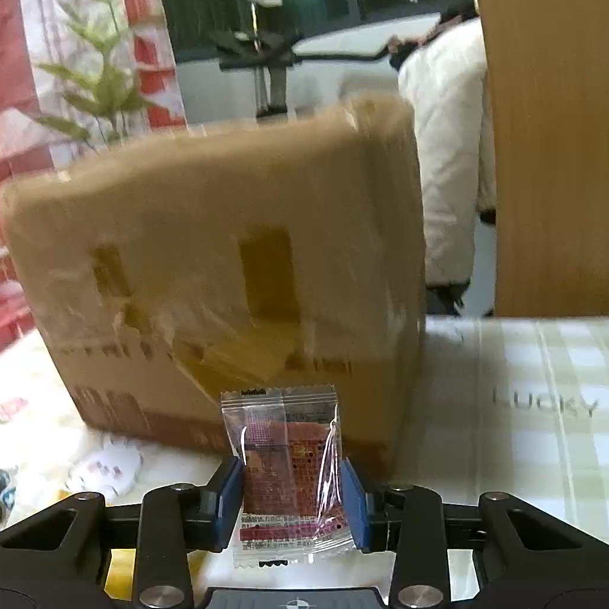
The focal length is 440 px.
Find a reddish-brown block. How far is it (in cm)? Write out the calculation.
Pixel: (289, 465)
Edge pixels: (276, 389), (293, 552)
Size in pixels = √((293 − 276)² + (552 − 389)²) = 164 px
True size ≈ 5.5 cm
Distance = focal length × true size ÷ size in pixels = 440 × 5.5 ÷ 164 = 14.8 cm
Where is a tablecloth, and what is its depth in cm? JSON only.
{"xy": [578, 425], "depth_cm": 27.8}
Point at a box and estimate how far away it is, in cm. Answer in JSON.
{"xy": [219, 283], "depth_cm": 23.6}
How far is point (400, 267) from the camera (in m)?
0.244
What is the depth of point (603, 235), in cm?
44.7
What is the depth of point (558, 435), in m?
0.275
